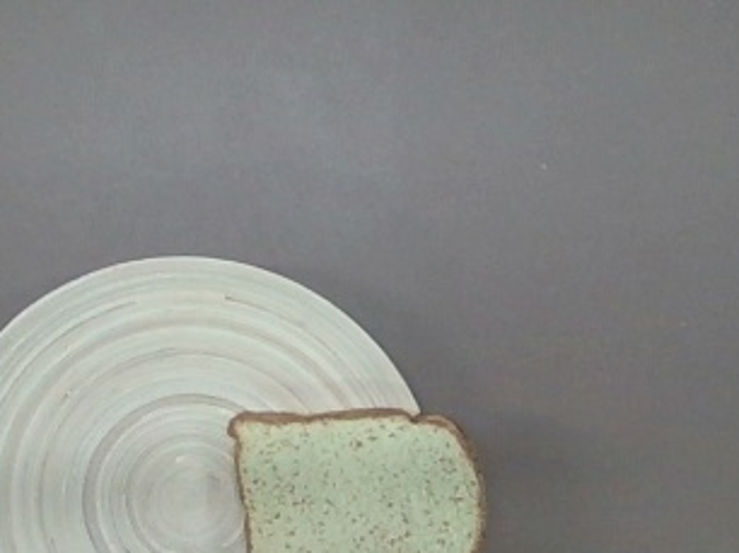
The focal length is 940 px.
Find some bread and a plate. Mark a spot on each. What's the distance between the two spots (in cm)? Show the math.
Bread: pixel (365, 503), depth ≈ 53.7 cm
Plate: pixel (83, 503), depth ≈ 57.3 cm
Gap in the image plane ≈ 17.0 cm
Depth gap = 57.3 - 53.7 = 3.6 cm
Distance = √(gap in the image plane² + depth gap²) = √(17.0² + 3.6²) = 17.4 cm
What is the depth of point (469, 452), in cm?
52.1
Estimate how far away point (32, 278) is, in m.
0.573
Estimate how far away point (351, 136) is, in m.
0.565
